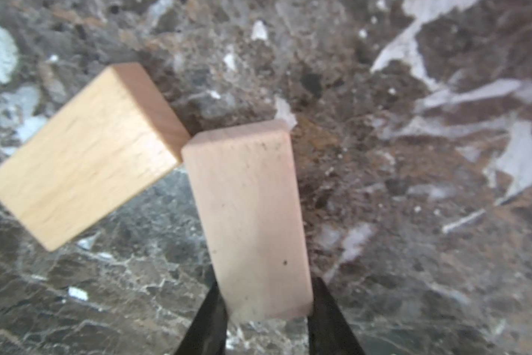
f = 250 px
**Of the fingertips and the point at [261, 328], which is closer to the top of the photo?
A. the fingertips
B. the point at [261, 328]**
A.

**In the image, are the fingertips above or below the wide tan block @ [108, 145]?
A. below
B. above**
A.

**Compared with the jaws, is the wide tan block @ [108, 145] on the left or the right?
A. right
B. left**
B.

